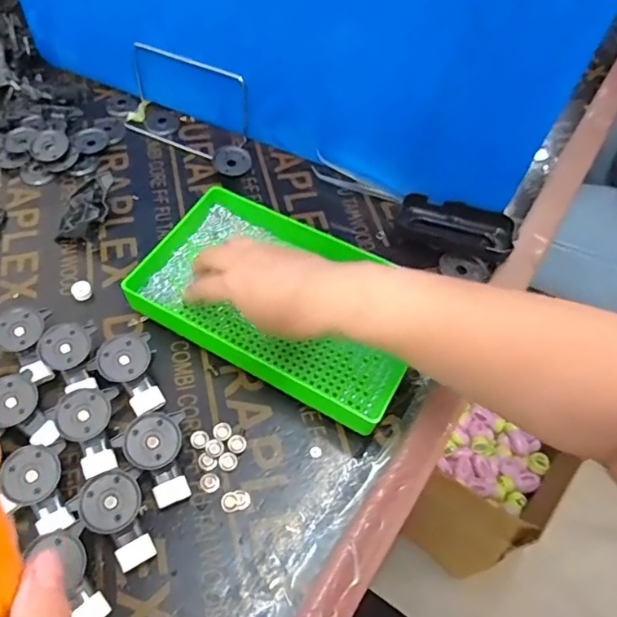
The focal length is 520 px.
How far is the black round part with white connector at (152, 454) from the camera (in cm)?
39.4
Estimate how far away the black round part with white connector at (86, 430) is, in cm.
40.3
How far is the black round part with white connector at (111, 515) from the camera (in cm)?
37.3
